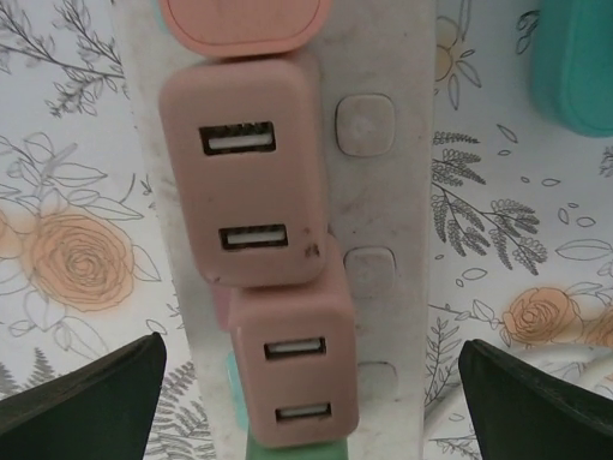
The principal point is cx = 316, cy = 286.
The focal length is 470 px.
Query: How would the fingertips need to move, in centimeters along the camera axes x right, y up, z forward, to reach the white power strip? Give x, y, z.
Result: (1.6, 7.6, -3.6)
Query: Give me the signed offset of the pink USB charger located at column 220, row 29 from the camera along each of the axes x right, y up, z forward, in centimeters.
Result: (-1.5, 4.1, 7.5)
